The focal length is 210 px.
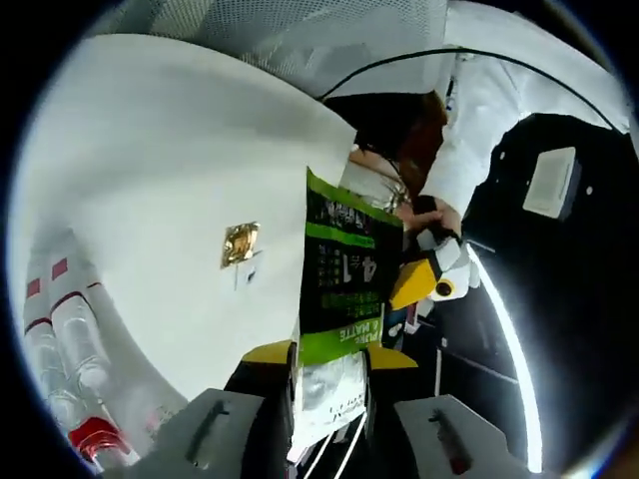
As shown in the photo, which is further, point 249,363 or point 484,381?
point 484,381

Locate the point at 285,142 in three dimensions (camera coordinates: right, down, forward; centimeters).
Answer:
(-6.9, -15.5, 27.4)

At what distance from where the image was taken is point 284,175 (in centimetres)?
31.6

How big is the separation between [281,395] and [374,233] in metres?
0.103

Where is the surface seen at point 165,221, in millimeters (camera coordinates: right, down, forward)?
(-162, -27, 155)

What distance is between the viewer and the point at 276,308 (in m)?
0.546

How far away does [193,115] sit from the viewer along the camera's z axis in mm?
129

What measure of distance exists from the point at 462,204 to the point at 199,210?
316mm

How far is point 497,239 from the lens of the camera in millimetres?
2593

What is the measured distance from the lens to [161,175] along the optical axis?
131mm

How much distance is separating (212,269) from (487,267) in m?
3.442

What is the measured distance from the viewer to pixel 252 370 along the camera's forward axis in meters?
0.075

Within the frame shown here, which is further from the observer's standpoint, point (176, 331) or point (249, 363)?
point (176, 331)

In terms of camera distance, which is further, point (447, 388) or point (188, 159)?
point (447, 388)

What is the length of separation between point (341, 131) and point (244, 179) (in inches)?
11.11

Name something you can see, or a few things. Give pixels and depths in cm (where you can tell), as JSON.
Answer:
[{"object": "green sachet", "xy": [339, 288], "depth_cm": 11.0}, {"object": "white table", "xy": [160, 161]}]

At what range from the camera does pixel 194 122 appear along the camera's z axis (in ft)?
0.441

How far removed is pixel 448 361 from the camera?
2.670 meters
